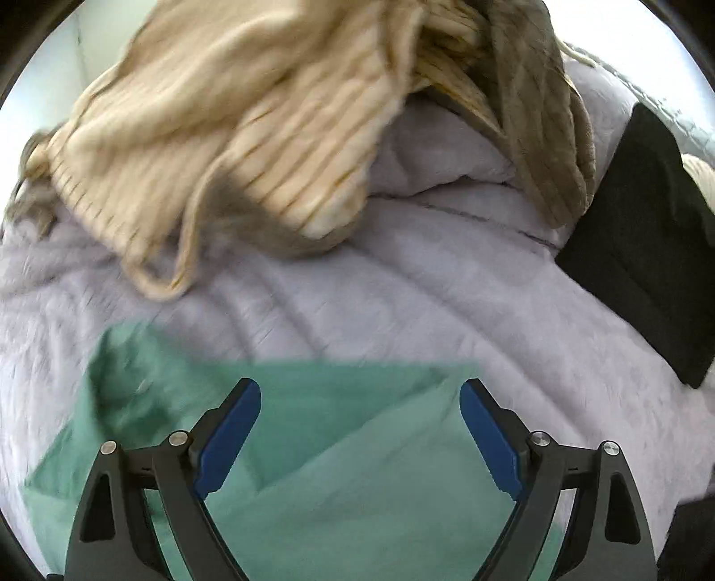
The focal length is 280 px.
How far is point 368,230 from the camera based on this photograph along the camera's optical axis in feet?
0.89

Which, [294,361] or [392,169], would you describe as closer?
[294,361]

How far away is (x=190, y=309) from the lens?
208 mm

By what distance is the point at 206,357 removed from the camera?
183 millimetres

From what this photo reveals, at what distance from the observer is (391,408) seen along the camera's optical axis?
0.608 ft

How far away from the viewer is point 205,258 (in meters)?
0.24

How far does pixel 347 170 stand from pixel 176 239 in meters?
0.20

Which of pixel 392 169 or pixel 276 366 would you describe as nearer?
pixel 276 366

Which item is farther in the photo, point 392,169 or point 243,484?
point 392,169

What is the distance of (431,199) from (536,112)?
0.17 metres

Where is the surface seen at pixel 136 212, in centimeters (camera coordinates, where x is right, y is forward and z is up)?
(-19.4, 17.3, 8.0)

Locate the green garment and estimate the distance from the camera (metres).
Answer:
[357,469], 0.164 metres

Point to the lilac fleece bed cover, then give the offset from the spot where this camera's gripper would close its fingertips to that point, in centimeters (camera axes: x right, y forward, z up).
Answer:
[402, 290], offset (3.8, 10.8, 4.7)

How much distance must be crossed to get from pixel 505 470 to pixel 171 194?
0.27 m

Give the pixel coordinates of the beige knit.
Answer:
(232, 125)

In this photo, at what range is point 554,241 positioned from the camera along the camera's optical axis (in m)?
0.29

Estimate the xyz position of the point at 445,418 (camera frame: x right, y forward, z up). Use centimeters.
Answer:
(6.3, 18.3, -8.3)

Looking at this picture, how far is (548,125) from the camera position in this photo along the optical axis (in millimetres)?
172

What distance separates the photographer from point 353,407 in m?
0.18

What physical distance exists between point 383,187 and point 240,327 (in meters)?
0.21
